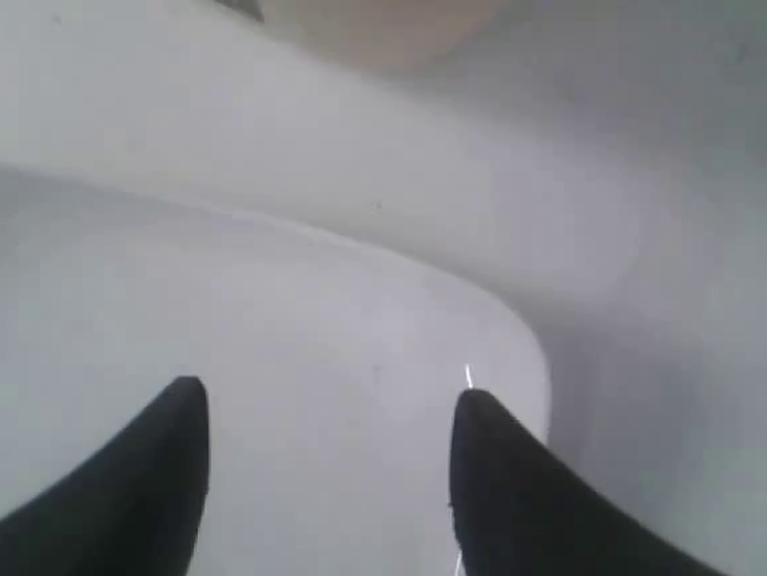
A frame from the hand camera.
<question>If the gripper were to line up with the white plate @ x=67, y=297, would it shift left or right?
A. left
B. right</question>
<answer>A</answer>
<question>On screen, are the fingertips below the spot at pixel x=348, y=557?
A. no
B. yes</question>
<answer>A</answer>
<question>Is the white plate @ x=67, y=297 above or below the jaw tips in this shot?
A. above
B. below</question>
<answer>A</answer>
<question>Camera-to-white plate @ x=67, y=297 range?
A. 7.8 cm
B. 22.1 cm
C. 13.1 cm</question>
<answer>B</answer>
